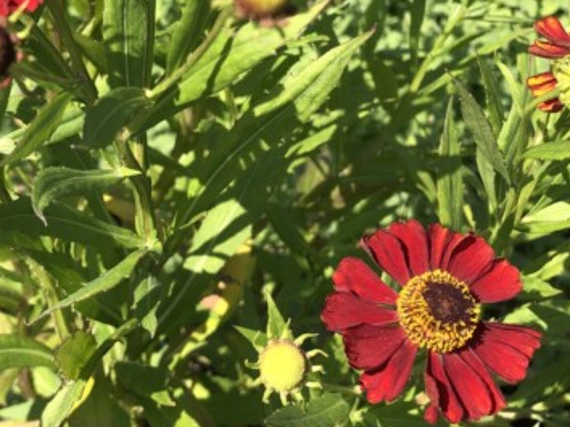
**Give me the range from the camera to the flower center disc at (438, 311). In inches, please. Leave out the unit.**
13.0

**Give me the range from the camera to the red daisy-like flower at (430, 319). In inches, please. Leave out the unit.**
13.0

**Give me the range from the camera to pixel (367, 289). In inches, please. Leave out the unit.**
13.3

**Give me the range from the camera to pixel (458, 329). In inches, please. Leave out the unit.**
13.0

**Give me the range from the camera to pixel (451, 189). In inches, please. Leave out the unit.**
14.3

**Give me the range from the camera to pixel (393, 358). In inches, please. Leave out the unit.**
12.8

